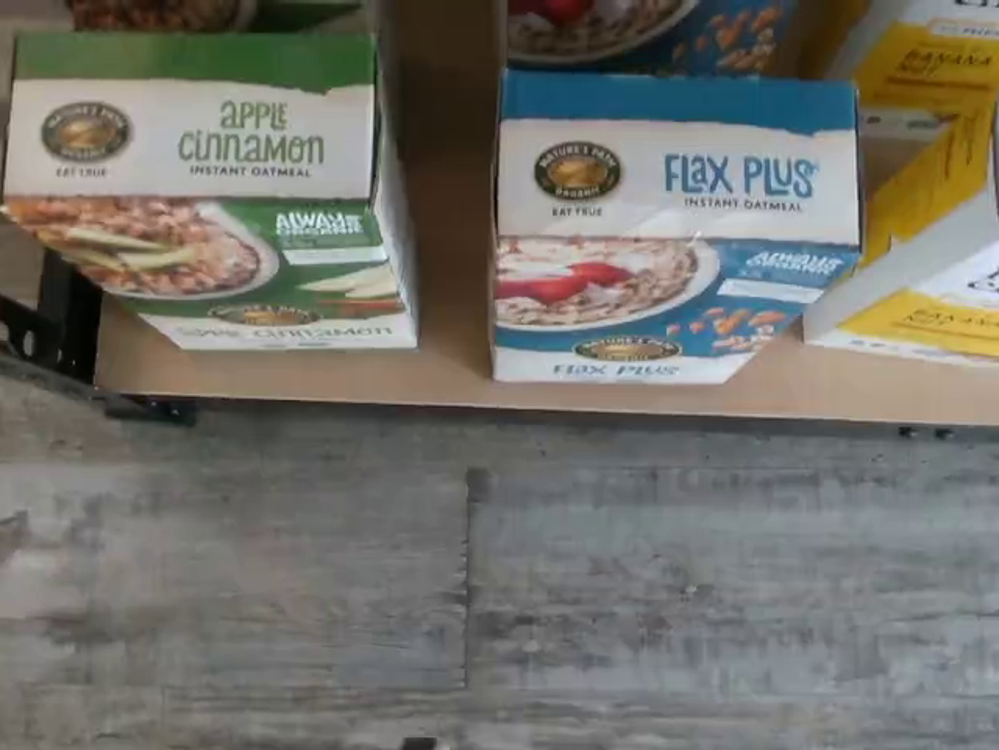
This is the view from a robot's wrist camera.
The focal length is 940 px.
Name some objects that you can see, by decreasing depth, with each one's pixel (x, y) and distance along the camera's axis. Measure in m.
- yellow cereal box: [917, 66], 0.458 m
- blue oatmeal box: [656, 36], 0.413 m
- yellow cereal box: [926, 285], 0.384 m
- green oatmeal box: [233, 192], 0.314 m
- blue oatmeal box: [651, 230], 0.313 m

